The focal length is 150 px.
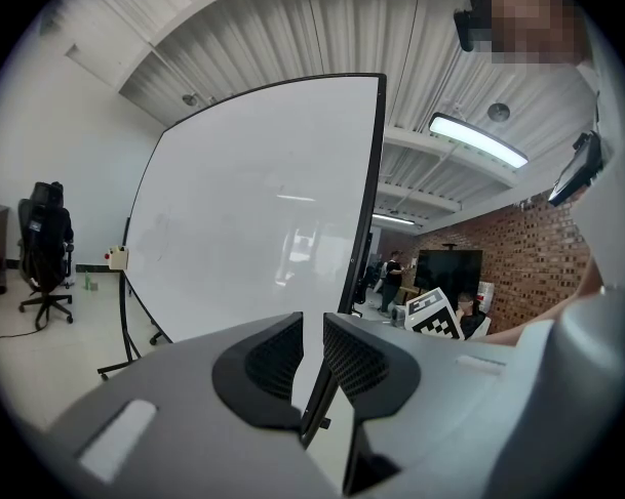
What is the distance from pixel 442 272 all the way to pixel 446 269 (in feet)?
0.286

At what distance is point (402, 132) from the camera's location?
54.59 inches

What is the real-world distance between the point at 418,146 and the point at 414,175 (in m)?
1.052

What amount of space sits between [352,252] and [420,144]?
2.039 metres

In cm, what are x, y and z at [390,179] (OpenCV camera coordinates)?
(152.9, -135.3, 266.0)

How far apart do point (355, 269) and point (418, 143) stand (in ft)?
6.716

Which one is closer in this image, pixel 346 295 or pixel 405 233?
pixel 346 295

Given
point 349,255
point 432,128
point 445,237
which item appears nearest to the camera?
point 349,255

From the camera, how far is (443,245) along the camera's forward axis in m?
2.152

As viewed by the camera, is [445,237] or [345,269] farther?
[445,237]

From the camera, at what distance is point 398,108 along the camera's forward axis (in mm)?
1136

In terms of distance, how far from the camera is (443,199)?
2.579 m

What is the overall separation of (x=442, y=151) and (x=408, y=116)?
1.874ft

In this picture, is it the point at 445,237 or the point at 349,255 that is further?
the point at 445,237

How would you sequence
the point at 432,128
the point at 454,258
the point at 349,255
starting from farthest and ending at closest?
the point at 454,258 > the point at 432,128 > the point at 349,255

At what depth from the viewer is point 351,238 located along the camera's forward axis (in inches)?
8.33

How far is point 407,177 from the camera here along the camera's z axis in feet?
7.844

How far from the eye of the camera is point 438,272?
2.077 m

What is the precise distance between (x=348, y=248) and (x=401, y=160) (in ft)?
8.610

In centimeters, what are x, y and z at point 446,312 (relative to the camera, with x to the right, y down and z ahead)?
(17.4, 8.4, 15.7)

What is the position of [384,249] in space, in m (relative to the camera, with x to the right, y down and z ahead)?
(1.902, 0.012, 3.881)

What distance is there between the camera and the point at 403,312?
0.702 feet

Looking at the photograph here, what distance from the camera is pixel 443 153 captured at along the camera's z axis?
1.295m
